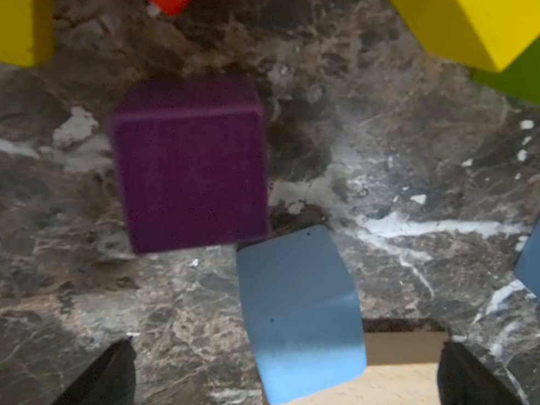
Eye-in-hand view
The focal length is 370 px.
Operator: Would a robot be mistaken if it reported that the tan block at 394,382 appears right of the purple cube at 190,163 in the camera image?
Robot: no
Operator: Which way should the tan block at 394,382 slide to reach the farther side edge of the photo, left or right?
Robot: left
Operator: In a NumPy image array indexed as img[row, col] with row 0 at the top, is the row index of the tan block at 394,382 larger than that of the purple cube at 190,163?
Robot: yes
Operator: To bring the camera into contact with one of the purple cube at 190,163 or the tan block at 394,382, which needs more travel?
Robot: the tan block
Operator: Treated as a south-up map, would the purple cube at 190,163 lie to the north of the tan block at 394,382?
Robot: no
